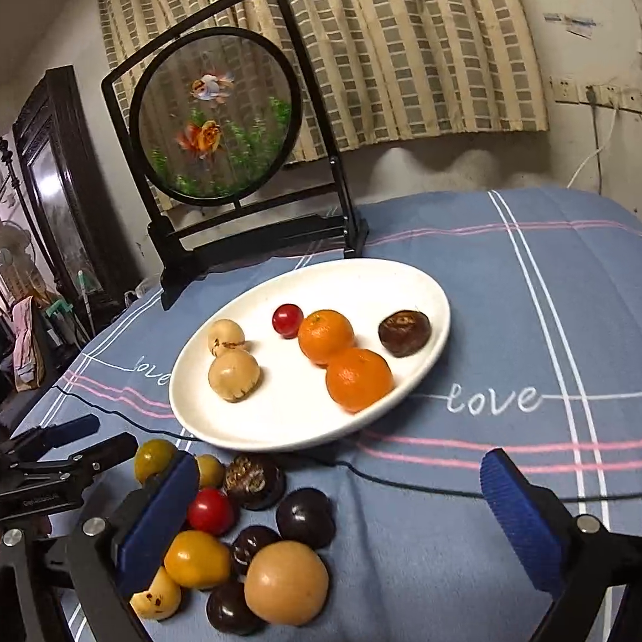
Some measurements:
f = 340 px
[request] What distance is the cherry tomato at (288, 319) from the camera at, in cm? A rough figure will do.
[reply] 32
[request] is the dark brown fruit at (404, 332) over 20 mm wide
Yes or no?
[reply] yes
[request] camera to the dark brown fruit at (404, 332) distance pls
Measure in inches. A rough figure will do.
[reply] 10
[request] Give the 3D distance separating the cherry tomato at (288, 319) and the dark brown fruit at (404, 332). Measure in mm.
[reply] 122
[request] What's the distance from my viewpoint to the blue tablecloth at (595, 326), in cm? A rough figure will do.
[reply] 22
